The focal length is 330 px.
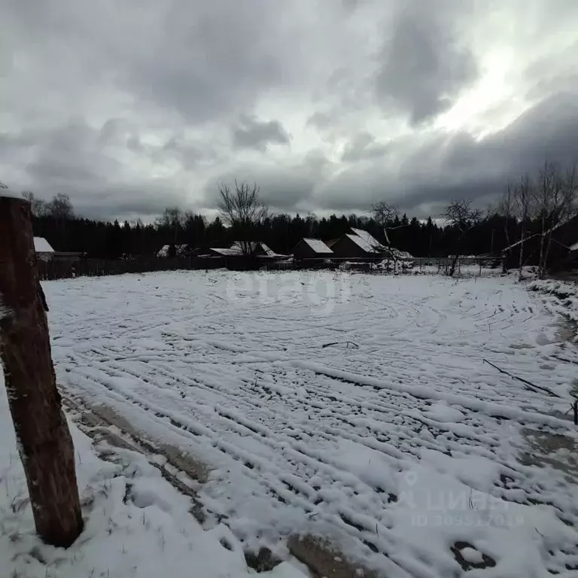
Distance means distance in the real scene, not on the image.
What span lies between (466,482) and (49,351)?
3514 mm

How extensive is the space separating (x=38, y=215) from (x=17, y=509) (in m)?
70.3

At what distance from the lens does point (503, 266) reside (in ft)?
91.2

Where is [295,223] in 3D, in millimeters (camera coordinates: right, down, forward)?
(1287, -13096, 66750)

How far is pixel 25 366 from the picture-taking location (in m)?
2.04

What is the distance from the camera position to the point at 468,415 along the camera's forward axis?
13.6 feet

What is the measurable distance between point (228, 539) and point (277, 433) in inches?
56.0

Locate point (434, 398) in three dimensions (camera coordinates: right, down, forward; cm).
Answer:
(201, 151, 459)

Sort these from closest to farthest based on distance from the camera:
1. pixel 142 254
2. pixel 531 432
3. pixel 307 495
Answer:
pixel 307 495 < pixel 531 432 < pixel 142 254

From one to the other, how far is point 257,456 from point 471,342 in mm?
5724

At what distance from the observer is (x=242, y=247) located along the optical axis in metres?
37.4

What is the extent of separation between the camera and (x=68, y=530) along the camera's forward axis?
2242mm

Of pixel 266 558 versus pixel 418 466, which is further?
pixel 418 466

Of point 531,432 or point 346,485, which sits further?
point 531,432

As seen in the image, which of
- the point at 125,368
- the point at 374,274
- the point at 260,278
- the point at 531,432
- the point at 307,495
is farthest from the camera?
the point at 374,274

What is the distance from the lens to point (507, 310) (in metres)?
10.5

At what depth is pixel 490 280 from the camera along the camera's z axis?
2147 centimetres

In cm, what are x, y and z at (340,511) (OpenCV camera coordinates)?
(42, 180, 268)

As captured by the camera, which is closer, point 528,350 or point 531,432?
point 531,432

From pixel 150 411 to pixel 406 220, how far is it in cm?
7414

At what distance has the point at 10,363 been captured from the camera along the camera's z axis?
2012mm

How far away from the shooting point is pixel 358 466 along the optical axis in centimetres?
320

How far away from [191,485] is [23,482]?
4.61 feet
